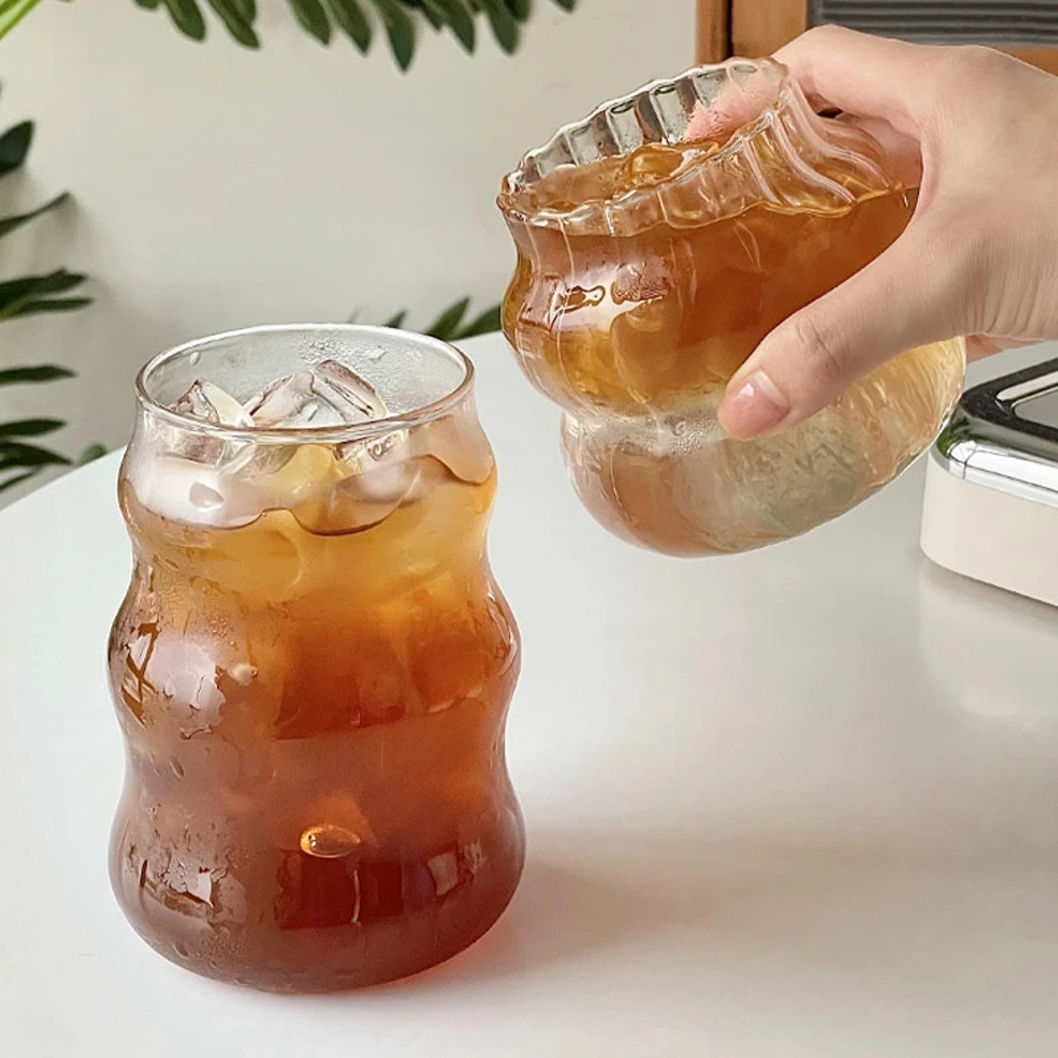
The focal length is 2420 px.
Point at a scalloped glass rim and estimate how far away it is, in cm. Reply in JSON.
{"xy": [648, 128], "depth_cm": 54.5}
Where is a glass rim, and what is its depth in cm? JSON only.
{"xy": [307, 431], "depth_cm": 44.1}
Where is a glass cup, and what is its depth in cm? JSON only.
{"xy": [311, 660], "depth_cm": 45.6}
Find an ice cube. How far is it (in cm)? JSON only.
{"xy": [316, 400], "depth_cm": 47.1}
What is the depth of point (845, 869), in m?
0.510
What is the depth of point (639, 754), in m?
0.552
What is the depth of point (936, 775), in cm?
54.4
